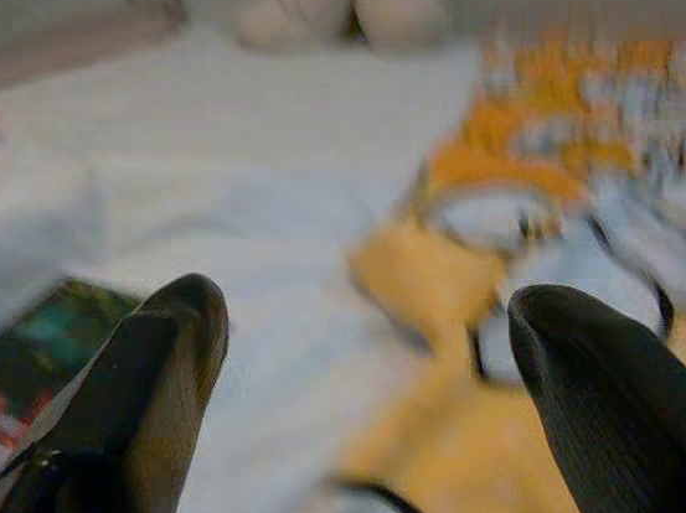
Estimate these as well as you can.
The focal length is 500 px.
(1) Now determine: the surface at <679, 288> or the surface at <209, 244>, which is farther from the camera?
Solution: surface at <209, 244>
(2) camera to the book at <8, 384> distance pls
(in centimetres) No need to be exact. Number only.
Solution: 29
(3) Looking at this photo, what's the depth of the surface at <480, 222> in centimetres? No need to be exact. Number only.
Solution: 40
